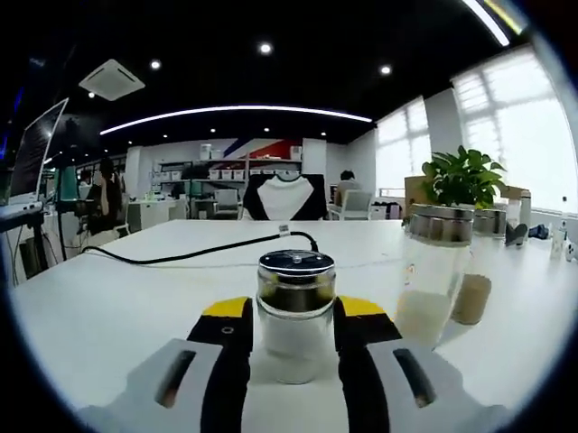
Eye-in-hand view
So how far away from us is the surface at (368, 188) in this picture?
4.26 m

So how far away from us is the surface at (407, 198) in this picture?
0.84 m

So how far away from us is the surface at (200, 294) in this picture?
0.21 m

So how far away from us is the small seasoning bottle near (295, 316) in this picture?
0.09 m

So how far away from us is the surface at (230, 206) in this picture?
4.13 m

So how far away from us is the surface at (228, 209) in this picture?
4.10 m

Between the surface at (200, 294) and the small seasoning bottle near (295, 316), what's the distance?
0.18 m

